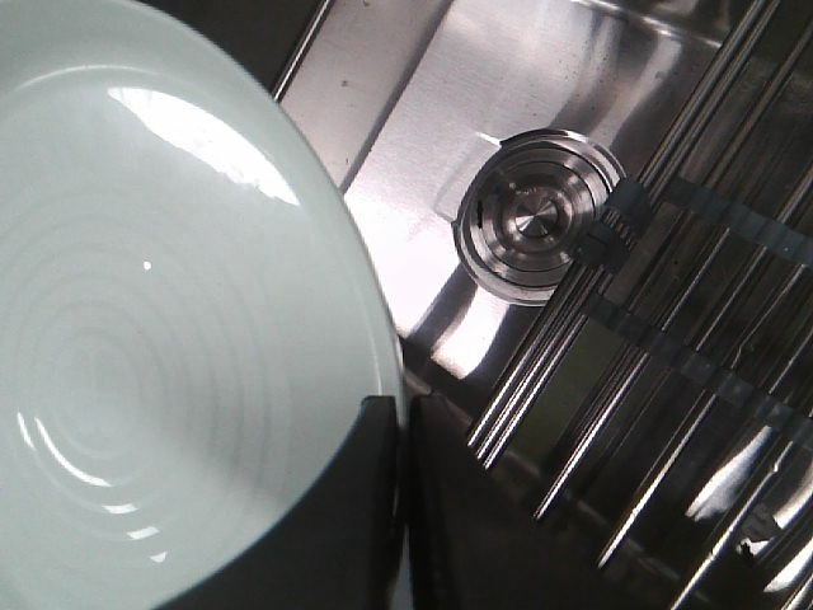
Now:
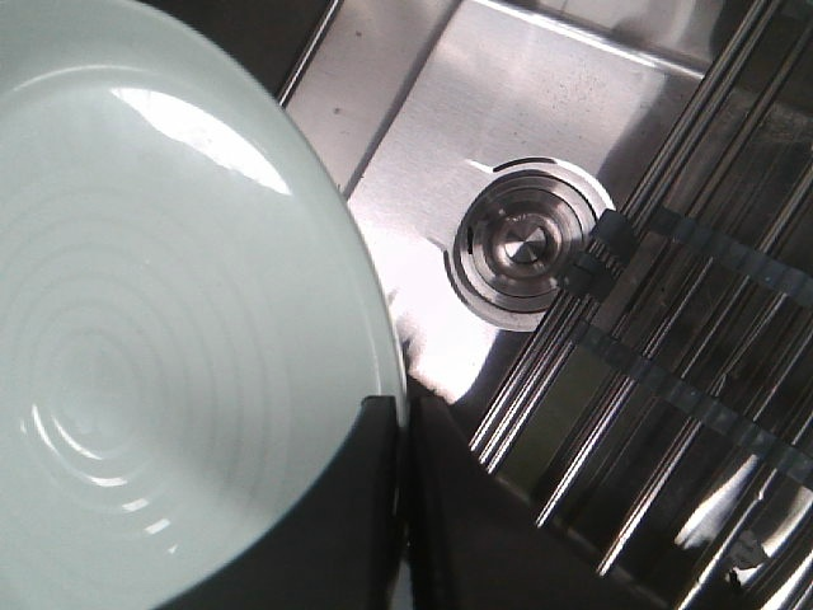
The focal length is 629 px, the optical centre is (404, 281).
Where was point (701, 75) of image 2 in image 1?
[718, 44]
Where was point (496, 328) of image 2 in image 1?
[505, 303]
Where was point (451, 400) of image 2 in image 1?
[461, 376]
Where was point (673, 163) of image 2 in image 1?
[690, 131]
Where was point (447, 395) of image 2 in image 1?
[457, 370]
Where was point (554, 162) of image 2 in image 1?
[566, 133]
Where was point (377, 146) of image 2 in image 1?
[386, 119]
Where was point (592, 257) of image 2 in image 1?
[607, 227]
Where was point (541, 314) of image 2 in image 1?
[552, 288]
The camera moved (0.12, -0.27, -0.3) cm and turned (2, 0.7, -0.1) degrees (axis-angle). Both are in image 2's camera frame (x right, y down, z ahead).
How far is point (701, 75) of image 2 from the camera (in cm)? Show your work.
Match in image 1: (718, 44)
Lens distortion: small
Without the rotation = (718, 44) rotated by (-2, -0.7, 0.1) degrees = (705, 71)
Shift in x = 705 - 701 = 4 px, too small to triangulate
Depth by eye: about 45.1 cm
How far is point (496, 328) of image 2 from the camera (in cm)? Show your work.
Match in image 1: (505, 303)
Lens distortion: small
Without the rotation = (505, 303) rotated by (-2, -0.7, 0.1) degrees = (497, 325)
Shift in y = 325 - 328 = -3 px, too small to triangulate
Depth by eye: about 49.4 cm
